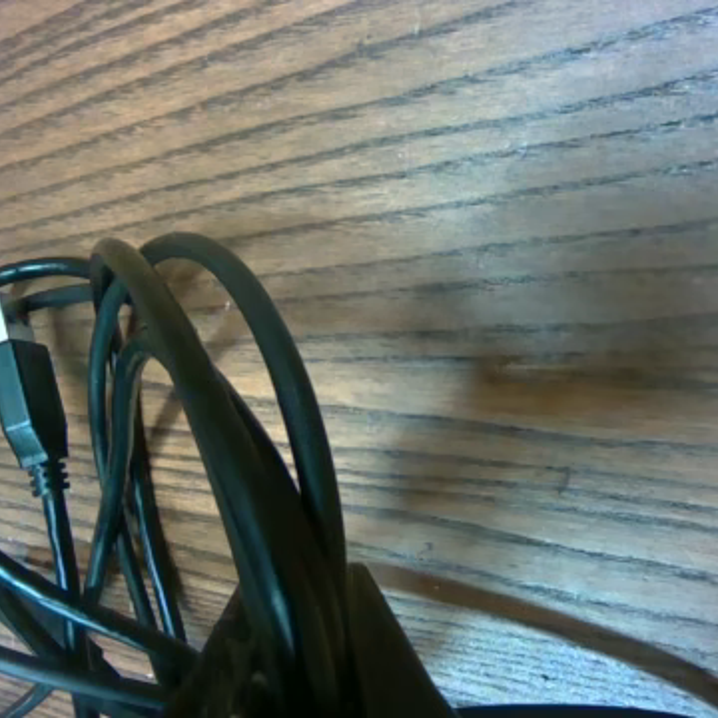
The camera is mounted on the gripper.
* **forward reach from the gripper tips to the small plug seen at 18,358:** 0.06 m
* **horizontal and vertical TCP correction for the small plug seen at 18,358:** left 0.07 m, up 0.01 m
